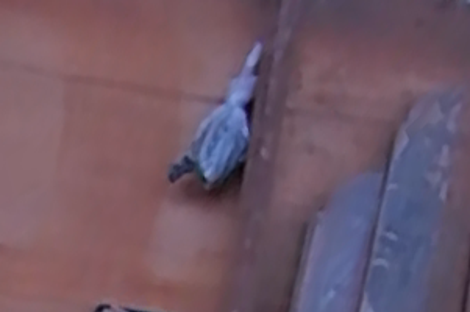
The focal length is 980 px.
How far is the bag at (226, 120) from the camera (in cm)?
154.4
